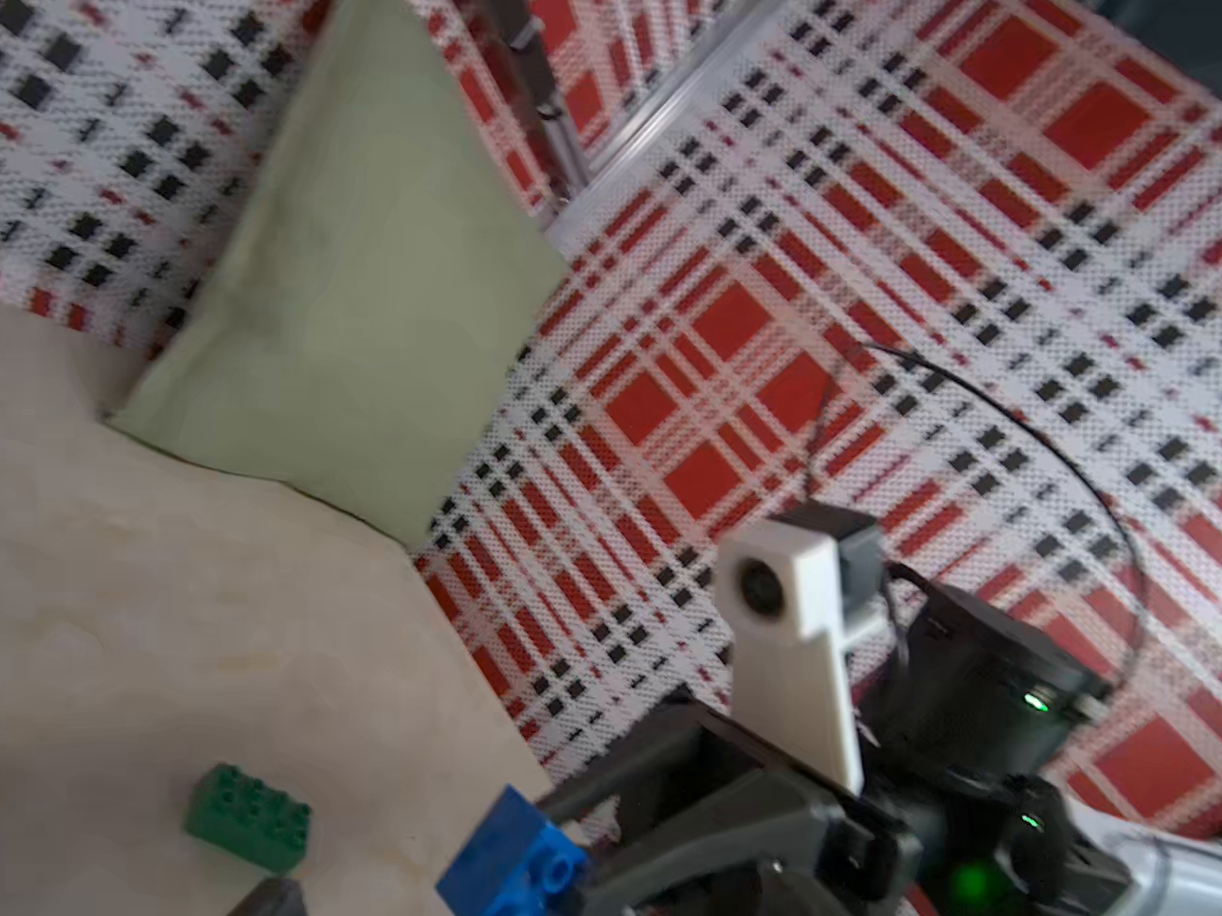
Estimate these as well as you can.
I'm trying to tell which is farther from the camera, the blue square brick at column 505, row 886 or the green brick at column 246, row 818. The green brick.
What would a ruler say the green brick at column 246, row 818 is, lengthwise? Around 6.5 cm.
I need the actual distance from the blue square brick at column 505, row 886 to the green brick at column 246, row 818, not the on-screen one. Around 24.0 cm.
